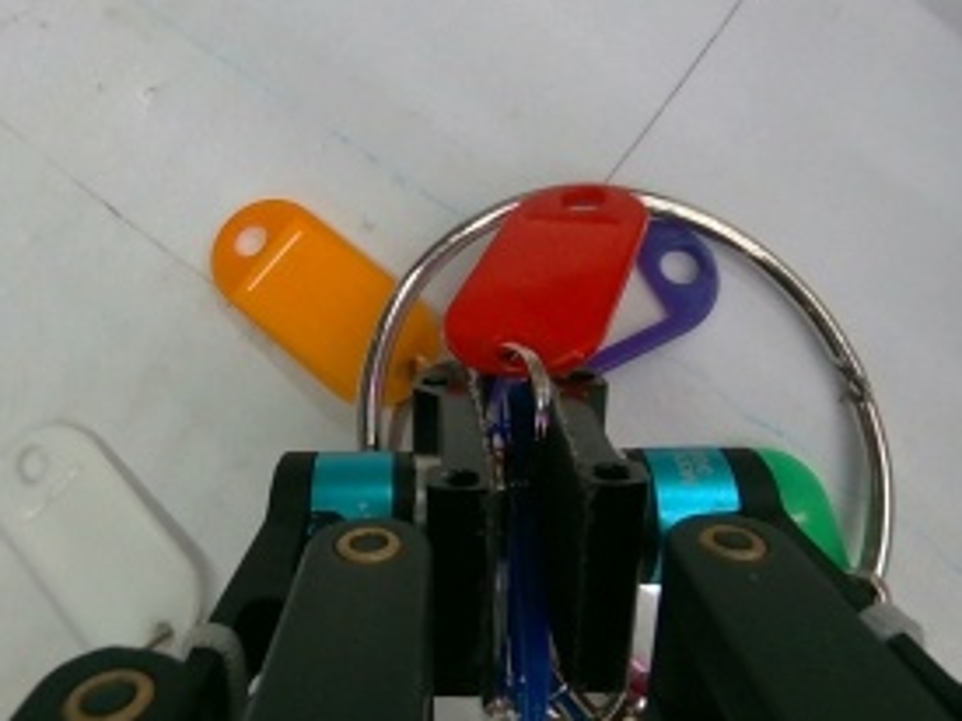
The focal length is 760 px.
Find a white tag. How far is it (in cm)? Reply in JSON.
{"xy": [110, 565], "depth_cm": 13.3}
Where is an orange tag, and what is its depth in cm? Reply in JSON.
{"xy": [306, 285], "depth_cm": 13.7}
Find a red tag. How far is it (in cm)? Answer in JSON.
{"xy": [543, 285], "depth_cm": 9.1}
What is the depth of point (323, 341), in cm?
13.5
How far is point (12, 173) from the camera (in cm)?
14.8
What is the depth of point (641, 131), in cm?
13.9
